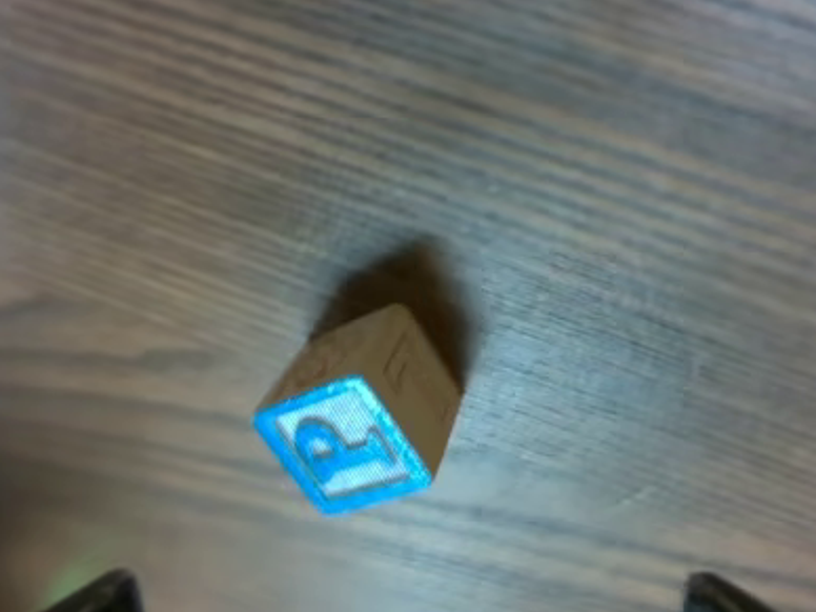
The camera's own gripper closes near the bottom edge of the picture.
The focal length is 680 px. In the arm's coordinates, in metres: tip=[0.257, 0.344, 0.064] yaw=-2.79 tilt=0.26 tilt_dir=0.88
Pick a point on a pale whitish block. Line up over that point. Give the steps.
Pale whitish block: pixel (356, 415)
Where the gripper would land: (480, 351)
Offset right in the image ≈ -0.019 m
Offset up in the image ≈ 0.001 m
Image right, in the arm's axes = (cos(yaw), sin(yaw)) = (cos(-2.79), sin(-2.79)) = (-0.939, -0.344)
Image up, in the arm's axes = (-sin(yaw), cos(yaw)) = (0.344, -0.939)
Move = offset right · image right + offset up · image up = -0.019 · (-0.939, -0.344) + 0.001 · (0.344, -0.939) = (0.018, 0.006) m
Target = tip + move = (0.257, 0.344) + (0.018, 0.006) = (0.275, 0.350) m
Distance to move = √(0.018² + 0.006²) = 0.019 m
Lined up already (within 0.02 m)? 0.019 < 0.02, so yes
